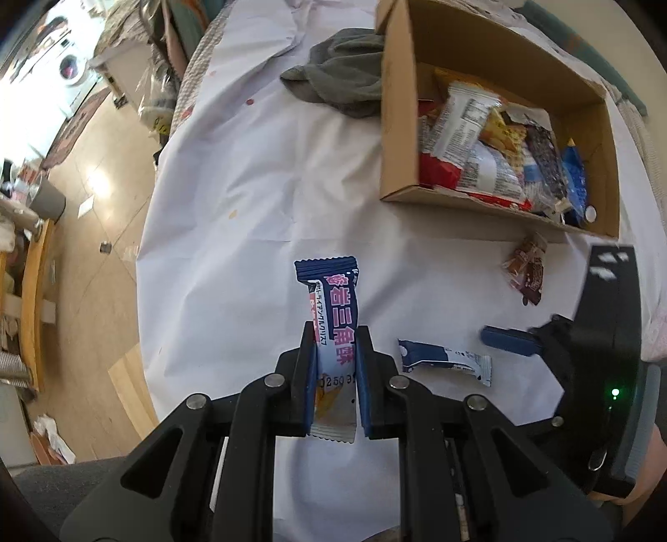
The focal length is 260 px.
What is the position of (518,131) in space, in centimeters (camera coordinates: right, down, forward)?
(18.7, -13.9, 18.4)

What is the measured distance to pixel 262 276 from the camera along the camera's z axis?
199 millimetres

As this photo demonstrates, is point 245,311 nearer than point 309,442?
No

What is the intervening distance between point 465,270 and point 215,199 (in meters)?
0.247

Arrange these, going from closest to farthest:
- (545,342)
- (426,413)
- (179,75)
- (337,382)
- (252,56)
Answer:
(426,413)
(337,382)
(545,342)
(252,56)
(179,75)

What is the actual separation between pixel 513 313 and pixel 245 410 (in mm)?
246

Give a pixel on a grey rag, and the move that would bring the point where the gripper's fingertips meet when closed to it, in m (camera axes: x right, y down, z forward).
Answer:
(342, 84), offset (0.008, -0.238, 0.102)

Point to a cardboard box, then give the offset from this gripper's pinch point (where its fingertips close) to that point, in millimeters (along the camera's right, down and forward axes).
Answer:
(488, 204), offset (101, -76, 14)

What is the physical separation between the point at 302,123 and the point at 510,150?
216 millimetres

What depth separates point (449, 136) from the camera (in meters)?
0.161

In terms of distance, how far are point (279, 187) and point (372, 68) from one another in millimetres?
194

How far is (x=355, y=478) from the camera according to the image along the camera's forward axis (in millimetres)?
141

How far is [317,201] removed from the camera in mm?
223

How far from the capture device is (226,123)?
24.4cm

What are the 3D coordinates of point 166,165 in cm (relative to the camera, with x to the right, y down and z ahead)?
(-17.4, -10.4, 20.8)

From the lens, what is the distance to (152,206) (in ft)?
0.678

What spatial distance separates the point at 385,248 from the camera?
214 millimetres

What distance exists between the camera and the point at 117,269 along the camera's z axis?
689mm

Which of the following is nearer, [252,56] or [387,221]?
[387,221]
